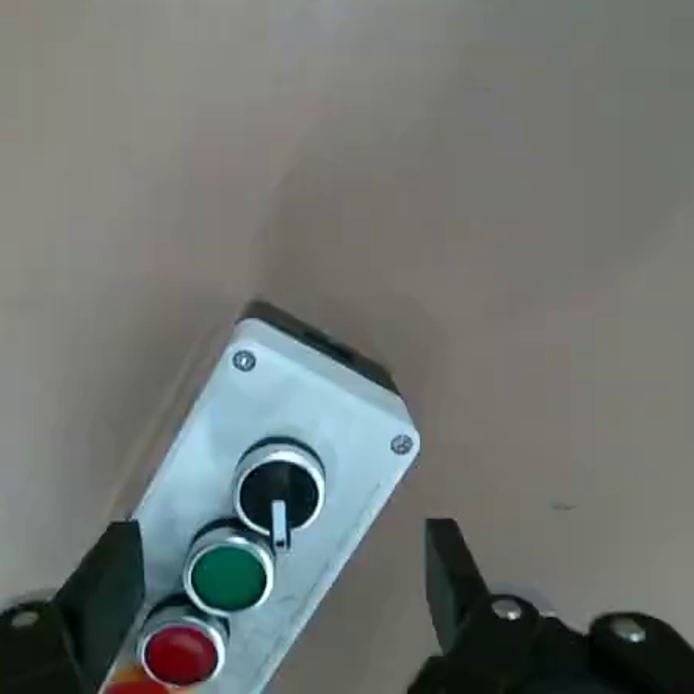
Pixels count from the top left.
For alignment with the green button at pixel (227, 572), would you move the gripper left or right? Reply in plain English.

From the hand's current position, the green button at pixel (227, 572) is to the left.

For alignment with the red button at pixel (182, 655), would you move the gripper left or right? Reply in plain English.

From the hand's current position, the red button at pixel (182, 655) is to the left.

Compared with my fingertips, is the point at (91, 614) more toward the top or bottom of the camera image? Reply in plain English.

The point at (91, 614) is nearer the bottom of the camera image than the fingertips.

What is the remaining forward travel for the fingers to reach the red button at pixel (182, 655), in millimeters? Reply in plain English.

The axial distance from the jaws to the red button at pixel (182, 655) is 33 millimeters.

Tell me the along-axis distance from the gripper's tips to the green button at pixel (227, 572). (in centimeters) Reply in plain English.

Only counting the approach direction, the green button at pixel (227, 572) is forward of the fingertip plane by 3 centimeters.

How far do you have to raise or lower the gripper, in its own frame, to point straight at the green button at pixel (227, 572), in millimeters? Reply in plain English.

The up/down offset of the green button at pixel (227, 572) from the tool axis, in the tool frame, is 28 millimeters down.

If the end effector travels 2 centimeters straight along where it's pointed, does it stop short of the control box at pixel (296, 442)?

yes

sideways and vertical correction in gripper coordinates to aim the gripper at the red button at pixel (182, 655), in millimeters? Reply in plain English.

To line the gripper up with the red button at pixel (182, 655) in its own frame, it should move 37 millimeters left and 58 millimeters down.

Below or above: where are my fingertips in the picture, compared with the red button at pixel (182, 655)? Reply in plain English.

The fingertips appear above the red button at pixel (182, 655) in the picture.

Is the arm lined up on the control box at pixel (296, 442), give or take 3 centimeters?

yes

